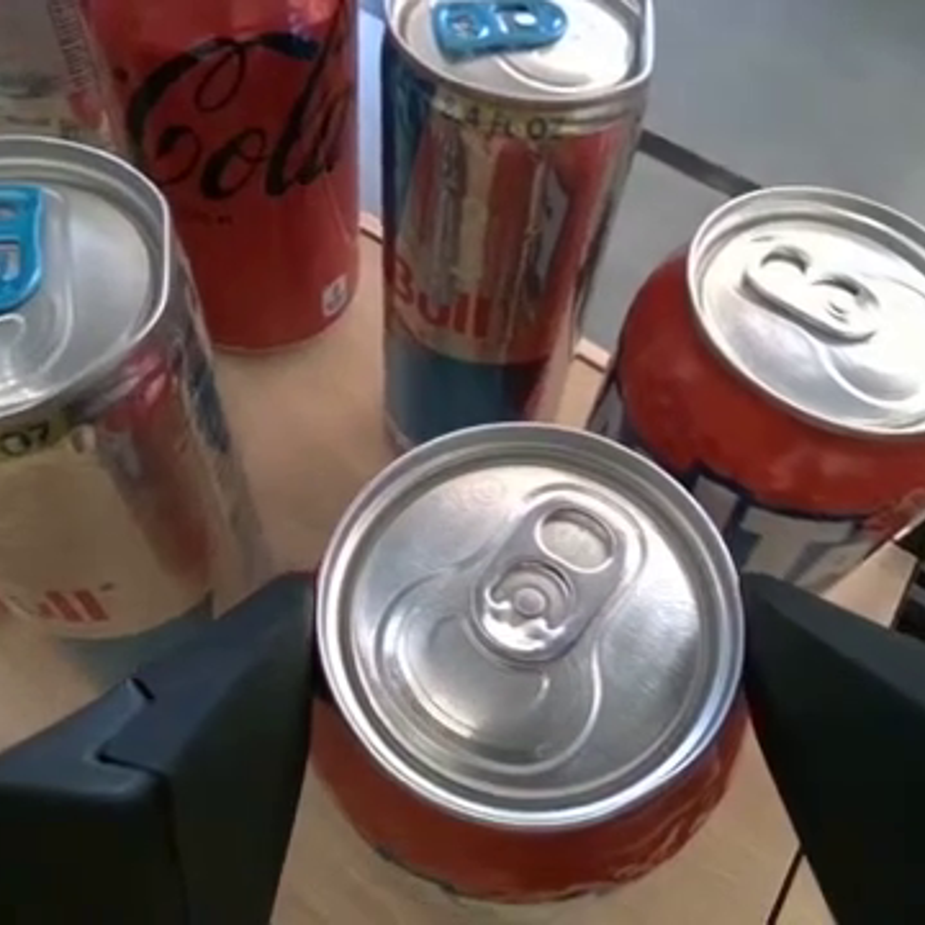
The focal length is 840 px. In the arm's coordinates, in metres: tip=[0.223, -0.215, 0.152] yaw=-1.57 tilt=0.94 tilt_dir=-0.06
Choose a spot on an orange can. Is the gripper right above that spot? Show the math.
Orange can: at (528, 641)
Where the gripper would land: (546, 607)
Gap right in the image ≈ -0.004 m
Gap up in the image ≈ -0.006 m
Image right, in the arm's axes = (cos(yaw), sin(yaw)) = (cos(-1.57), sin(-1.57)) = (0.001, -1.000)
Image up, in the arm's axes = (-sin(yaw), cos(yaw)) = (1.000, 0.001)
Move = gap right × image right + gap up × image up = -0.004 × (0.001, -1.000) + (-0.006) × (1.000, 0.001) = (-0.006, 0.004) m
New position = tip + move = (0.223, -0.215) + (-0.006, 0.004) = (0.217, -0.211) m
Distance to move = √((-0.006)² + 0.004²) = 0.007 m
Lined up (within 0.02 m)? 0.007 < 0.02, so yes
